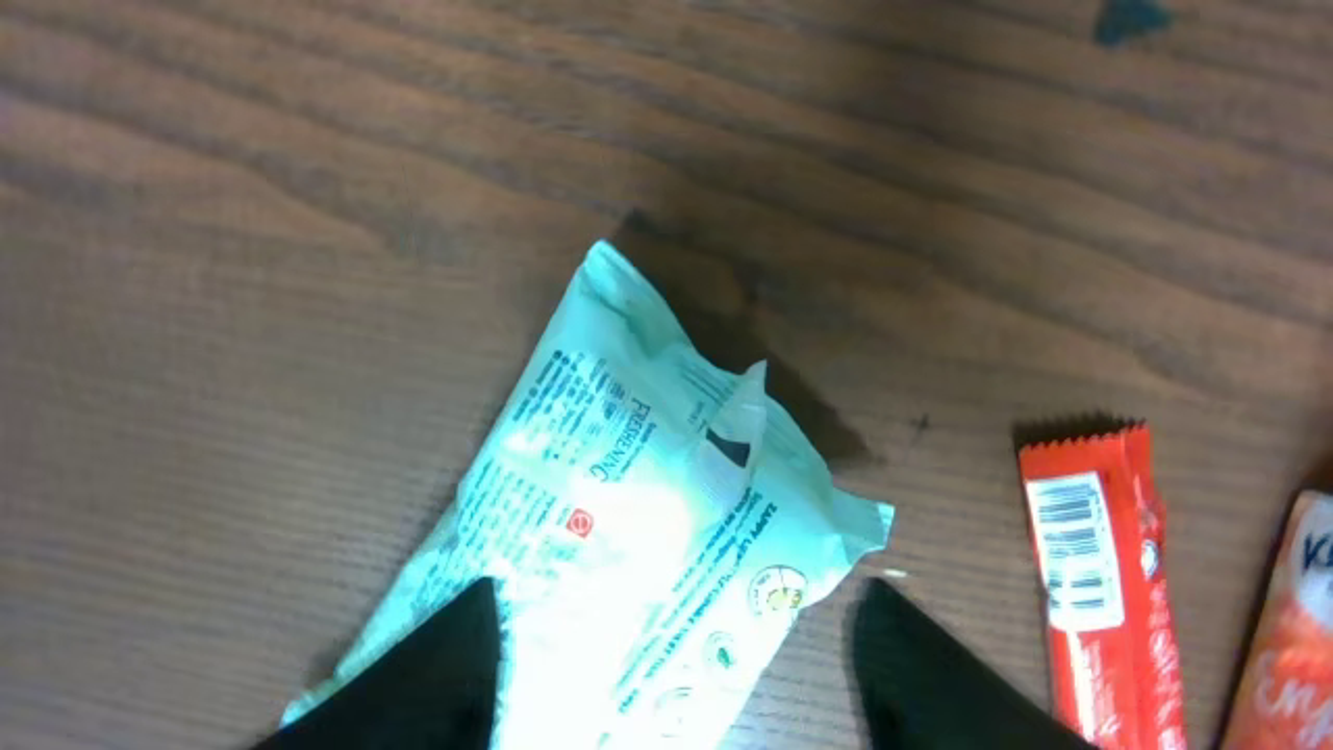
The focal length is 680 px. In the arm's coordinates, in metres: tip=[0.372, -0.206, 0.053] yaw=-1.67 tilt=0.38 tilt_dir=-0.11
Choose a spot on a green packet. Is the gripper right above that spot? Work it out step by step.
Green packet: at (650, 513)
Spot straight below the gripper: (664, 536)
Offset right in the image ≈ -0.002 m
Offset up in the image ≈ 0.005 m
Image right, in the arm's axes = (cos(yaw), sin(yaw)) = (cos(-1.67), sin(-1.67)) = (-0.099, -0.995)
Image up, in the arm's axes = (-sin(yaw), cos(yaw)) = (0.995, -0.099)
Move = offset right · image right + offset up · image up = -0.002 · (-0.099, -0.995) + 0.005 · (0.995, -0.099) = (0.005, 0.001) m
Goal = tip + move = (0.372, -0.206) + (0.005, 0.001) = (0.377, -0.205) m
Length of the move = √(0.005² + 0.001²) = 0.005 m
Lined up (within 0.02 m)? 0.005 < 0.02, so yes
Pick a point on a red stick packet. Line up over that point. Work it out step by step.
Red stick packet: at (1094, 507)
Spot straight below the gripper: (664, 536)
Offset right in the image ≈ 0.092 m
Offset up in the image ≈ 0.003 m
Image right, in the arm's axes = (cos(yaw), sin(yaw)) = (cos(-1.67), sin(-1.67)) = (-0.099, -0.995)
Image up, in the arm's axes = (-sin(yaw), cos(yaw)) = (0.995, -0.099)
Move = offset right · image right + offset up · image up = 0.092 · (-0.099, -0.995) + 0.003 · (0.995, -0.099) = (-0.006, -0.092) m
Goal = tip + move = (0.372, -0.206) + (-0.006, -0.092) = (0.366, -0.298) m
Length of the move = √((-0.006)² + (-0.092)²) = 0.092 m
Lined up already (within 0.02 m)? 0.092 ≥ 0.02, so no
